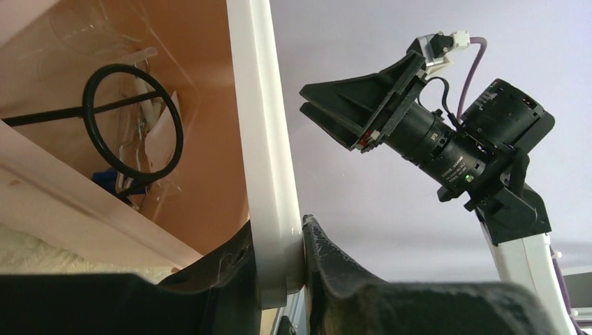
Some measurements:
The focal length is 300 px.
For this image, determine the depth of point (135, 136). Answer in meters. It's 0.308 m away.
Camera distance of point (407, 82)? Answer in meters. It's about 0.301 m away.
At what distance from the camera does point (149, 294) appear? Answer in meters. About 0.037 m from the camera.
